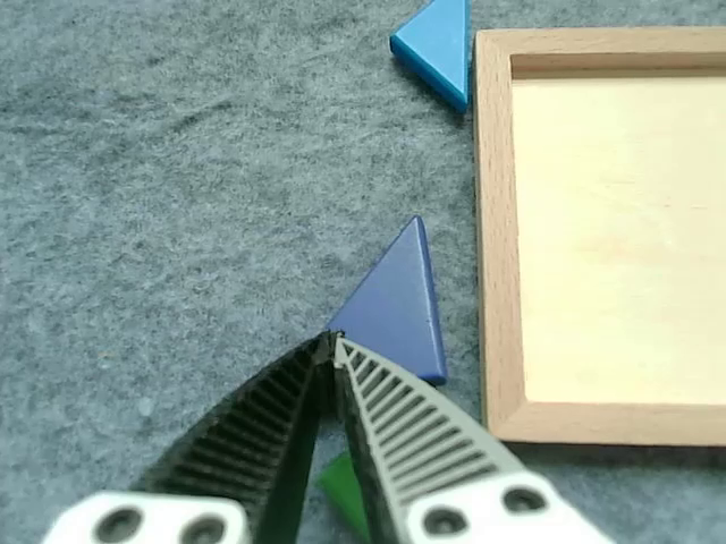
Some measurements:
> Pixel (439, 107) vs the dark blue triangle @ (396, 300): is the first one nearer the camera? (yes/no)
no
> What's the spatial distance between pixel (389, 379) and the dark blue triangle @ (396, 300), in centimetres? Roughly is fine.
Measured point to point, pixel (389, 379) and the dark blue triangle @ (396, 300) are 3 cm apart.
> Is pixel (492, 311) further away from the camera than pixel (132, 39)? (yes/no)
no
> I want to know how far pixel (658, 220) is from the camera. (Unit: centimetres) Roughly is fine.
The distance from the camera to pixel (658, 220) is 15 cm.
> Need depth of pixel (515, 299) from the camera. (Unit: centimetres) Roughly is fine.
Measured from the camera, pixel (515, 299) is 14 cm away.
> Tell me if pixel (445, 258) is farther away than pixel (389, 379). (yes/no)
yes
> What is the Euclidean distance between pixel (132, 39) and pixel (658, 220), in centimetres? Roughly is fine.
From pixel (132, 39) to pixel (658, 220) it is 18 cm.
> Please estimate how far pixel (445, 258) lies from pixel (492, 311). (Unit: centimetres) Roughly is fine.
Measured point to point, pixel (445, 258) and pixel (492, 311) are 2 cm apart.
